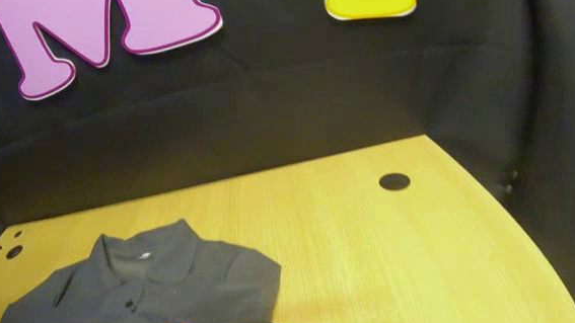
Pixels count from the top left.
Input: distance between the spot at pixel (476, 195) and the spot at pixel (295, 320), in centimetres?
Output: 33.7 centimetres.
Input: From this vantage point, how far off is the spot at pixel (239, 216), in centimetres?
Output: 52.5 centimetres.
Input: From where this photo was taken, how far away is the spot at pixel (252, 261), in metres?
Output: 0.384 metres.
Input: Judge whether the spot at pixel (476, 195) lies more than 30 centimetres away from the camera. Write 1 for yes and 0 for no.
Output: 1
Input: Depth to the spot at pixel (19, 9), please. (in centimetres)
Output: 31.6 centimetres.
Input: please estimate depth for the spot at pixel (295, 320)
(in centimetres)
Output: 32.1 centimetres.
